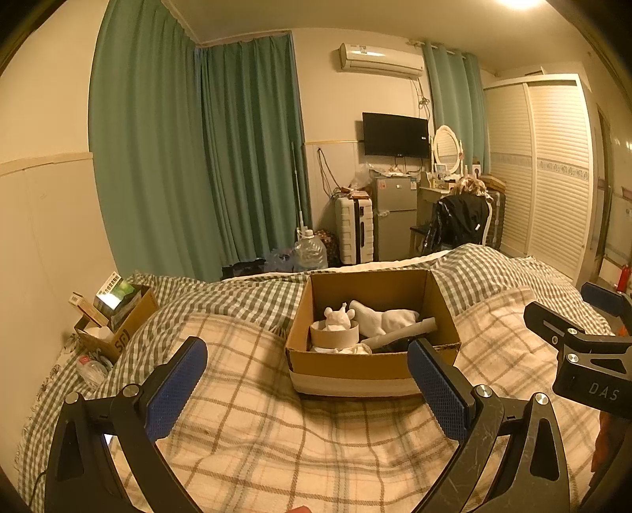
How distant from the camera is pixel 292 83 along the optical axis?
1805 millimetres

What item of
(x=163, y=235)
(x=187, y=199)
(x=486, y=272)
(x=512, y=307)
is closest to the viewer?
(x=512, y=307)

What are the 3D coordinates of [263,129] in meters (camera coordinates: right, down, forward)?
(-0.403, -1.316, 1.984)

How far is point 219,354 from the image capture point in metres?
0.324

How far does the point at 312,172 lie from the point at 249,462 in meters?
2.311

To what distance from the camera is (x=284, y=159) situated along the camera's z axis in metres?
2.156

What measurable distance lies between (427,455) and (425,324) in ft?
0.615

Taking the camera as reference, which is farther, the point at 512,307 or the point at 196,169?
the point at 196,169

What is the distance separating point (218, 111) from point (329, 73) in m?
1.140

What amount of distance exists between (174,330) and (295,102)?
7.440 feet

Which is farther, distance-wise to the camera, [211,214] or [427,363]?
[211,214]

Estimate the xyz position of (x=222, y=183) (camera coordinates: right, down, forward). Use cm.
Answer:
(-80.5, -83.4, 215.0)

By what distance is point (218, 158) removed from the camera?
204.7 centimetres

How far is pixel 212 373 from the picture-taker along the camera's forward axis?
296 mm

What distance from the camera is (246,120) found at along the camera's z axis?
1.941 m

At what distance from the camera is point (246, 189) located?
223.8cm

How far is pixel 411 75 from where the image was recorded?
5.783 ft

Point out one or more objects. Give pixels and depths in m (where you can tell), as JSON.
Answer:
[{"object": "grey roll", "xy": [403, 332], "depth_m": 0.335}, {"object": "plastic bottle", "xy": [92, 369]}, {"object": "smaller cardboard box", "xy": [119, 324], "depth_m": 0.413}, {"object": "open cardboard box", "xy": [356, 365], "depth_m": 0.263}, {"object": "water jug", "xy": [310, 251]}, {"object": "jacket", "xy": [460, 223], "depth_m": 1.260}]
